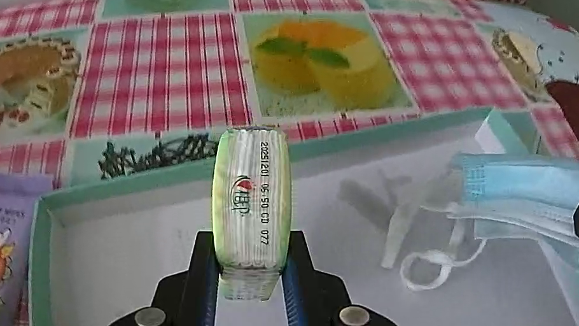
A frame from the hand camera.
- I'd like the distance from the camera to the tray.
- The tray is at a depth of 171mm.
- Where along the depth axis is the table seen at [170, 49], counting from the camera?
- Along the camera's viewing axis, the table is 286mm out.
- Give your best guess for how wide the tissue pack is.
- Measured across, the tissue pack comes to 23mm.
- Check the length of the tissue pack.
- At its longest, the tissue pack measures roughly 55mm.
- Give me the direct distance from the tissue pack seen at [253, 202] to the tray seen at [42, 214].
- A string stretched from the tissue pack to the tray would measure 119mm.
